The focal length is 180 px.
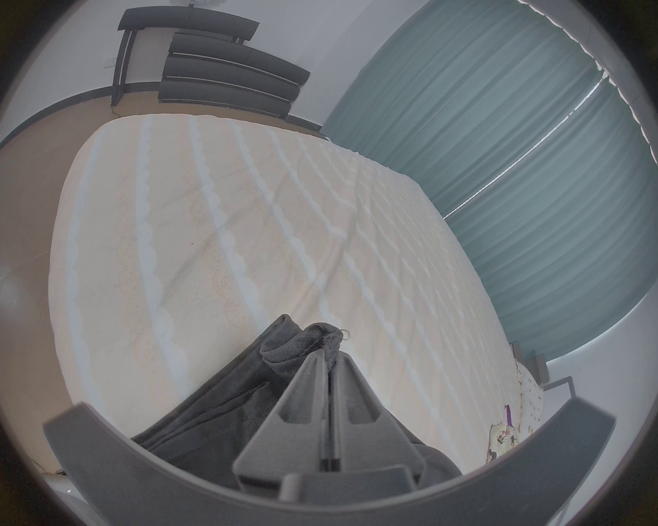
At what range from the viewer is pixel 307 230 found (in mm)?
239

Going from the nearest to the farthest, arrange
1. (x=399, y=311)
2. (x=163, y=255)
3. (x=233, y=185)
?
(x=163, y=255), (x=233, y=185), (x=399, y=311)

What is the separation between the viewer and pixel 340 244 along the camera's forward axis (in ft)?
0.860

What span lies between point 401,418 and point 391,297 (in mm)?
174

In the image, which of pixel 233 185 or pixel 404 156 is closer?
pixel 233 185

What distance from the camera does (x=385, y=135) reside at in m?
1.466

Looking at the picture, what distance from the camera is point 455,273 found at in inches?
22.28

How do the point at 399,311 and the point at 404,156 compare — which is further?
the point at 404,156

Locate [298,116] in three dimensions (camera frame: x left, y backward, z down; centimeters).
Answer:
(34.0, -162.9, -163.4)

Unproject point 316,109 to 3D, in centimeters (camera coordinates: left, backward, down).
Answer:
(14.3, -162.8, -175.0)

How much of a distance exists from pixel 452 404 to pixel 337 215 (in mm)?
416

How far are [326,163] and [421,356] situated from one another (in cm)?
44.4

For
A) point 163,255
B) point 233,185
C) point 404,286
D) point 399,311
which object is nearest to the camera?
point 163,255

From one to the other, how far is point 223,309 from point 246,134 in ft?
1.039

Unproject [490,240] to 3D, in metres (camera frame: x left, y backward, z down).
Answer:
(-1.276, -1.095, -0.178)

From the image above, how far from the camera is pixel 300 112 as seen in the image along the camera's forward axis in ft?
5.232

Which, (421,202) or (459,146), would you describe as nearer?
(421,202)

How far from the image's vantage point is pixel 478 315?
1.832ft

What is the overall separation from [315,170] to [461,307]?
1.796 feet

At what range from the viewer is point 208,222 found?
0.525 ft

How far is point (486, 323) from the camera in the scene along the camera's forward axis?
0.594 meters

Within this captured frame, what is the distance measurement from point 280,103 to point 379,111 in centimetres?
98.1

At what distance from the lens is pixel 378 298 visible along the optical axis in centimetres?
25.3
